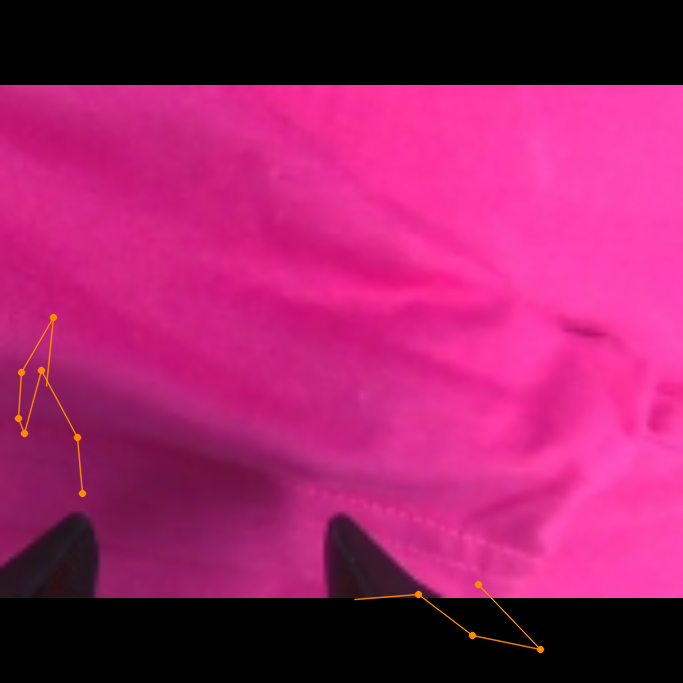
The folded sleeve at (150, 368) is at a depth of 14.5 centimetres.
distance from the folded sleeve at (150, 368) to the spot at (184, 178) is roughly 3.4 centimetres
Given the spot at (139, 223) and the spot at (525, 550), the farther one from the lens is the spot at (525, 550).
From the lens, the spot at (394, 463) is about 16.0 centimetres away.
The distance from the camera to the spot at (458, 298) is 16.9 centimetres.
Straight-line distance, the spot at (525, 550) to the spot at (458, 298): 5.6 centimetres.
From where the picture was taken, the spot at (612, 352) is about 18.0 centimetres away.
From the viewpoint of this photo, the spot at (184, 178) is 14.9 centimetres away.
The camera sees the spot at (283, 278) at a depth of 15.7 centimetres.
